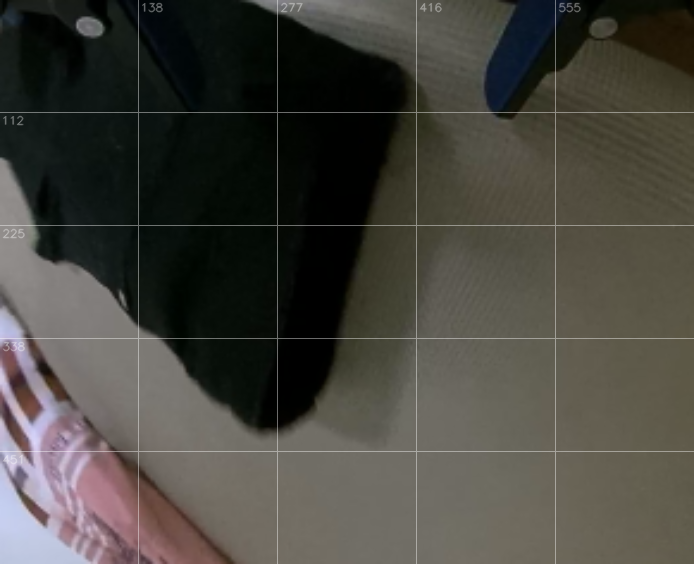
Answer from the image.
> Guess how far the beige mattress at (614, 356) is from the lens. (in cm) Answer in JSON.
{"value_cm": 12.5}
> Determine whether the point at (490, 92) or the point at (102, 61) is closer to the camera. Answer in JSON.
{"value": "point at (490, 92)"}
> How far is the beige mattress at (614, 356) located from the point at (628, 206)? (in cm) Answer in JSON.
{"value_cm": 5.4}
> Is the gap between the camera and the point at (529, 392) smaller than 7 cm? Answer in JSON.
{"value": false}
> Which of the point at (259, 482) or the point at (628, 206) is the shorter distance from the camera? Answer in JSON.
{"value": "point at (628, 206)"}
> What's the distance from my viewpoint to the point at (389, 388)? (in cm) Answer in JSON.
{"value_cm": 18.0}
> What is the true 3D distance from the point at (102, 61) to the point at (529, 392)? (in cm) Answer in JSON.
{"value_cm": 27.6}
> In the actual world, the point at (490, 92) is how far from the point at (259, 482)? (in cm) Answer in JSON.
{"value_cm": 27.9}
